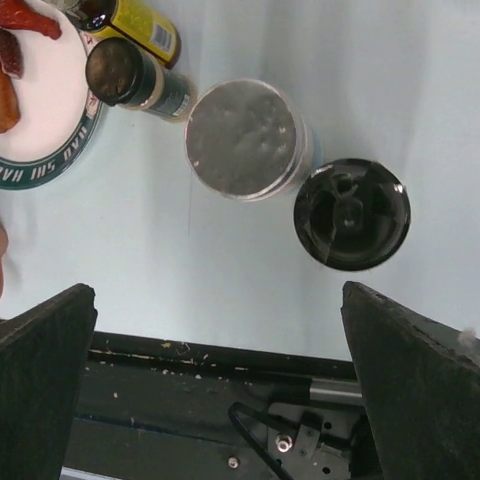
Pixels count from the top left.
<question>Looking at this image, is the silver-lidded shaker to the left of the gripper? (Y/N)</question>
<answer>N.</answer>
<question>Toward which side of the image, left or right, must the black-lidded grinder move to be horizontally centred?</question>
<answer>left</answer>
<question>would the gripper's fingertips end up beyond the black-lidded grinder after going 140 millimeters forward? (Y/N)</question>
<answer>Y.</answer>
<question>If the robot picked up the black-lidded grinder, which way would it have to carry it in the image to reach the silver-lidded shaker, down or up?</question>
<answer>up</answer>
